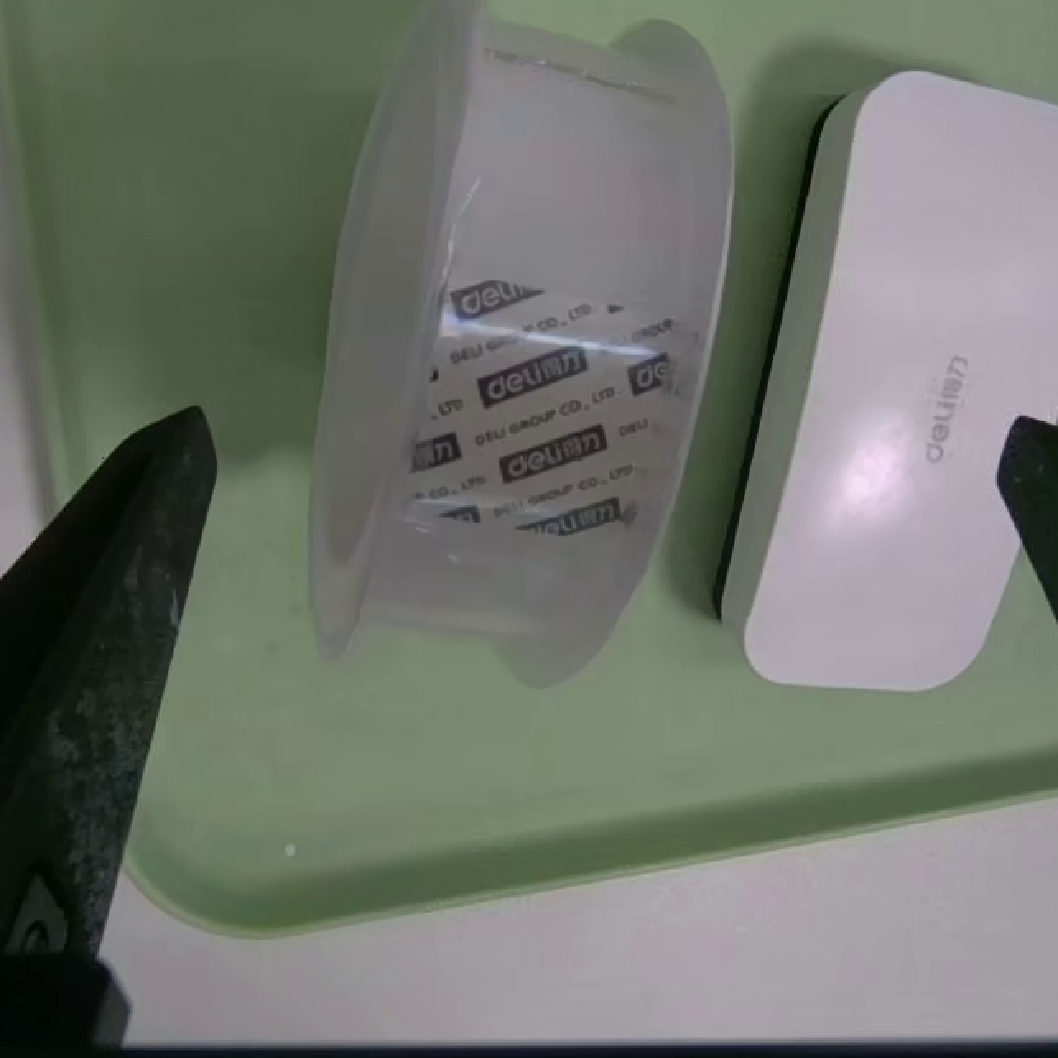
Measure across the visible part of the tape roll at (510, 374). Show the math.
Actual size ≈ 8.1 cm
Edge pixels: (474, 633), (563, 36)
Size in pixels = √((563 − 474)² + (633 − 36)²) = 604 px
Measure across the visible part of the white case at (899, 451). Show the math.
Actual size ≈ 12.9 cm
Edge pixels: (847, 689), (981, 84)
Size in pixels = √((981 − 847)² + (689 − 84)²) = 620 px
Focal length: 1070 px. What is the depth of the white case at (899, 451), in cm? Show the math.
Distance = focal length × actual size / size in pixels = 1070 × 12.9 / 620 = 22.3 cm
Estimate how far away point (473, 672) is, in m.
0.241
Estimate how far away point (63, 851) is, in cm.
8.0
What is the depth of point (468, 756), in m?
0.246
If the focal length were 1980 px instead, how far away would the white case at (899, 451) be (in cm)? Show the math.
Distance = focal length × actual size / size in pixels = 1980 × 12.9 / 620 = 41.2 cm
